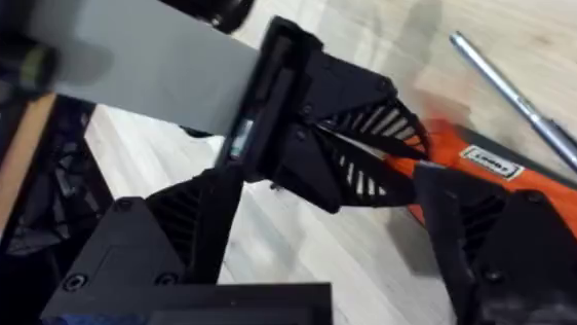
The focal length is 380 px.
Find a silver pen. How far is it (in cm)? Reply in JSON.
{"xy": [573, 151], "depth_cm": 24.8}
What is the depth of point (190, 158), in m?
0.526
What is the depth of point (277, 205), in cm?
41.6
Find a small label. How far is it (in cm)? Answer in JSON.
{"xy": [502, 167], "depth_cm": 24.1}
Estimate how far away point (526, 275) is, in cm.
10.7
